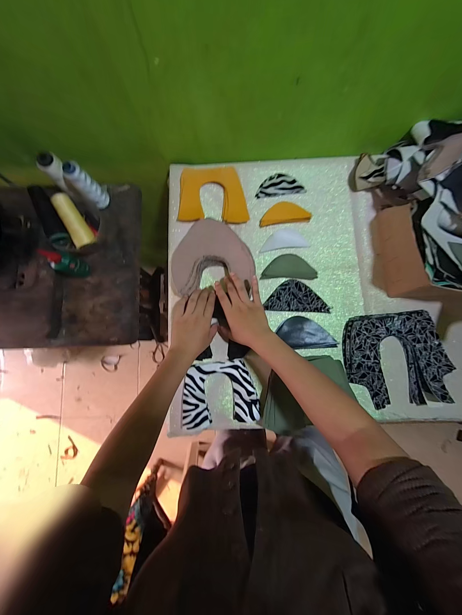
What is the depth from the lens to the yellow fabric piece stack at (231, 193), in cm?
53.6
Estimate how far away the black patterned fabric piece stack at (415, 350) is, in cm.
47.0
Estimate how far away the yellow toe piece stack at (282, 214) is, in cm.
53.1
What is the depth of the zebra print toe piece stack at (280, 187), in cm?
54.3
